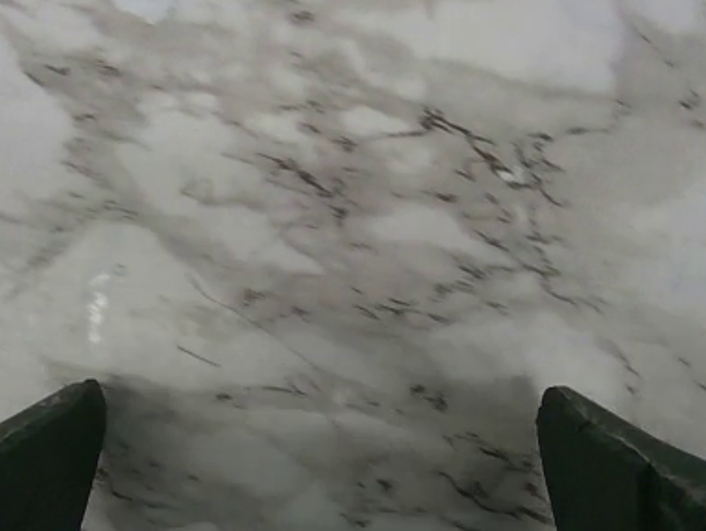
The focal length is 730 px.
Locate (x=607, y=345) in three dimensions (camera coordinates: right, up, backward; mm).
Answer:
(56, -18, -157)

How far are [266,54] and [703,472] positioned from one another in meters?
0.119

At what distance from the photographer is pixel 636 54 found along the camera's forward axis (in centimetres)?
16.4

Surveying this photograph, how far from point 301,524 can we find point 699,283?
0.102 m

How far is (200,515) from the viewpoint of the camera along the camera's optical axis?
15.1 cm

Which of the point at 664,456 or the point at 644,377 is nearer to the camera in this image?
the point at 664,456

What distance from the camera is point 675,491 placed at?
3.43 inches

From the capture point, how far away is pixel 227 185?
0.158 metres

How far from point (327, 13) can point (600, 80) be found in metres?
0.062

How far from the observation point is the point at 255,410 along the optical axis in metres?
0.153

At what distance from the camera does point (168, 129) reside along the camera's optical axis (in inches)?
6.24

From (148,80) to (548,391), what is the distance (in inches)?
4.24

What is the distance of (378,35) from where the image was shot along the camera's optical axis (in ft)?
0.532

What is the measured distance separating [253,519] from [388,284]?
0.190ft

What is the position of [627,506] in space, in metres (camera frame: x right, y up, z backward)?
(0.039, -0.034, -0.099)

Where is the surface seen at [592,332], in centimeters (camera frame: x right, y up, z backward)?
(5.2, -1.5, -15.8)

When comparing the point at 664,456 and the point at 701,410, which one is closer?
the point at 664,456

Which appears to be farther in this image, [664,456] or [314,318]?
[314,318]

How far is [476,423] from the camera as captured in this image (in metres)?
0.155

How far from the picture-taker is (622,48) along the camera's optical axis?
0.538 feet

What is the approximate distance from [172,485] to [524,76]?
4.63 inches
